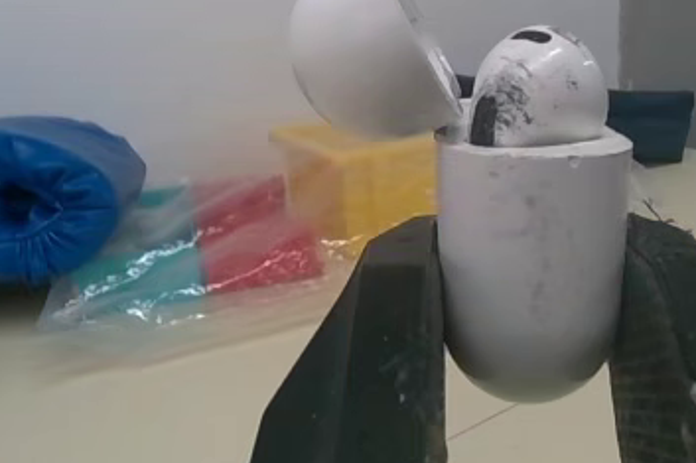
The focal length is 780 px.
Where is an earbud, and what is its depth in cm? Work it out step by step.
Position in the image: (539, 95)
Edge pixels: (474, 86), (604, 86)
Apparent size = 604 - 474 = 130 px
True size ≈ 1.4 cm
Distance from the camera = focal length * true size / apparent size = 780 * 1.4 / 130 = 8.4 cm
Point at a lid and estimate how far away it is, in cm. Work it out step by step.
Position in the image: (371, 73)
Edge pixels: (303, 88), (421, 24)
Apparent size = sqrt((421 - 303)^2 + (88 - 24)^2) = 134 px
True size ≈ 1.4 cm
Distance from the camera = focal length * true size / apparent size = 780 * 1.4 / 134 = 8.1 cm
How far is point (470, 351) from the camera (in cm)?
8.2
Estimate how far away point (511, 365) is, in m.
0.080
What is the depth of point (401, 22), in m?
0.078
